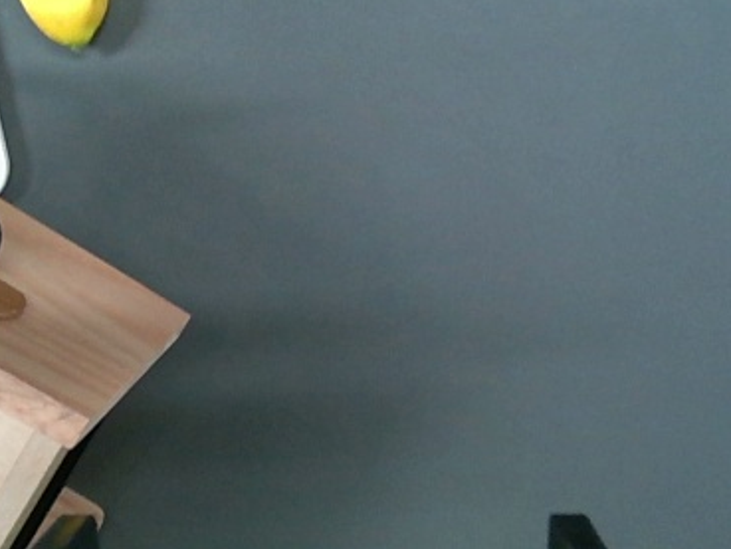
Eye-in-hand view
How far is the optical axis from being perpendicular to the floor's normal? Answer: 74 degrees
